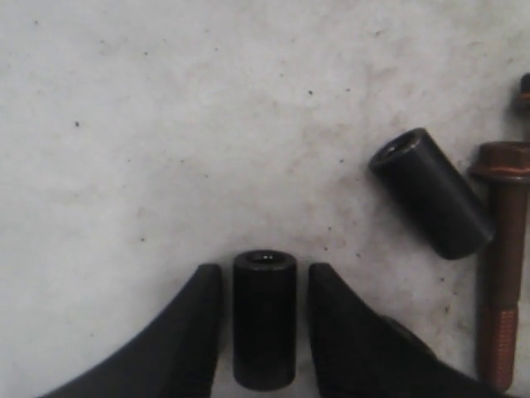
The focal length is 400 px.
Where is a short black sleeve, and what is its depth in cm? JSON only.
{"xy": [265, 332], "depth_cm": 10.4}
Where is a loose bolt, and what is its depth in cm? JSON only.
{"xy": [498, 265], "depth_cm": 11.4}
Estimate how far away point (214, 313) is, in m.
0.10
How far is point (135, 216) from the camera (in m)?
0.12
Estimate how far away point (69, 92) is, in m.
0.12
